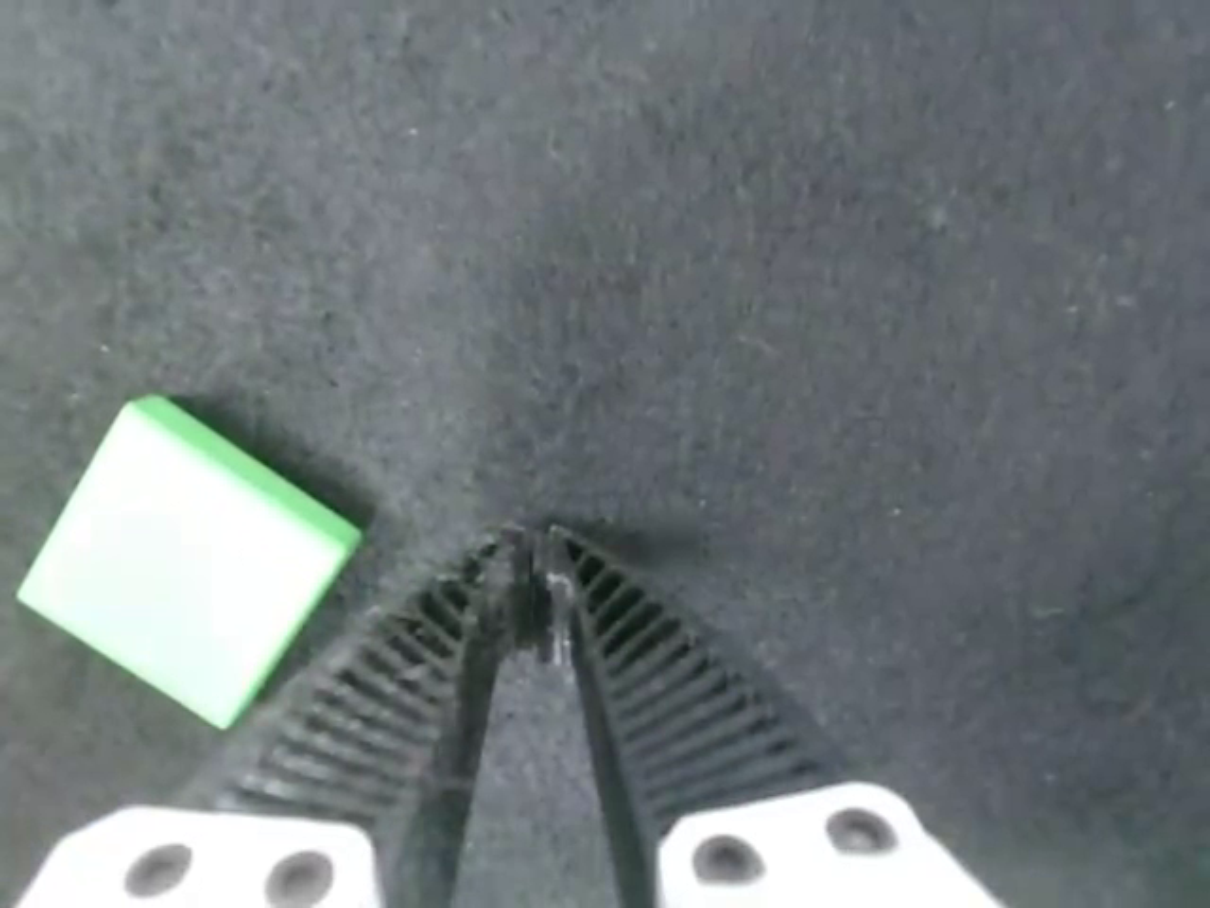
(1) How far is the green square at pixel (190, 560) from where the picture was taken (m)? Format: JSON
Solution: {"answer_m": 0.12}
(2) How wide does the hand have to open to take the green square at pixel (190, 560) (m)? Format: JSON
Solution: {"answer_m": 0.04}
